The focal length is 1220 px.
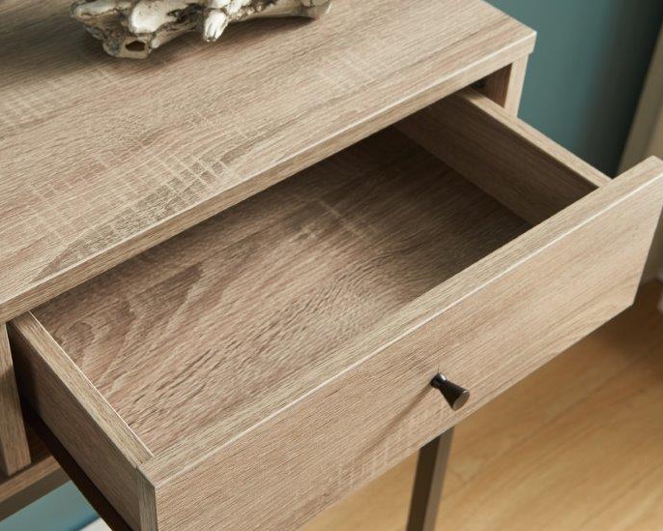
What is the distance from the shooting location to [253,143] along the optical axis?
836 mm

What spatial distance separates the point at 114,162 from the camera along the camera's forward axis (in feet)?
2.68

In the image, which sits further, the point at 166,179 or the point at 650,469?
the point at 650,469

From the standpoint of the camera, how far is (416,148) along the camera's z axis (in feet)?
3.52

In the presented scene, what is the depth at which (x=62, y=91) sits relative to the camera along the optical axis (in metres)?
0.87

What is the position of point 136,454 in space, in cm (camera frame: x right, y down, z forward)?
(-12, 11, 72)

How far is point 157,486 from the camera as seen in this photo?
69cm

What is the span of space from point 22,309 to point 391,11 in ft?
1.33

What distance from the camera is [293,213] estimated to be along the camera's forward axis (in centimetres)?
100

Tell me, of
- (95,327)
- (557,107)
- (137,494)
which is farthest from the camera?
(557,107)

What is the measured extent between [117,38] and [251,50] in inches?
4.1

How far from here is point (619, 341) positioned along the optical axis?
6.31 ft

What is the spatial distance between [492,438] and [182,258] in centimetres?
93

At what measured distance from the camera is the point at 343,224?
99 cm

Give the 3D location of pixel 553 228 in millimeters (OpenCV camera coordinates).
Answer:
(155, -26, 870)

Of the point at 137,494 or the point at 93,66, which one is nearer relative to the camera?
the point at 137,494

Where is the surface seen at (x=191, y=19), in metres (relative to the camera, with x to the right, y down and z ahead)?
(-0.10, -0.18, 0.90)

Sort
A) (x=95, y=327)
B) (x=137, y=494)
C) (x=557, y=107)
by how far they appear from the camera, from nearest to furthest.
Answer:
(x=137, y=494)
(x=95, y=327)
(x=557, y=107)

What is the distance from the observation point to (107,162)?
2.69 feet

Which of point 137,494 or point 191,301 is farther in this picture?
point 191,301

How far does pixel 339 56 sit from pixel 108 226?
0.81 feet

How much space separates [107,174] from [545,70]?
98 centimetres

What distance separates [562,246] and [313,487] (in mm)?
243
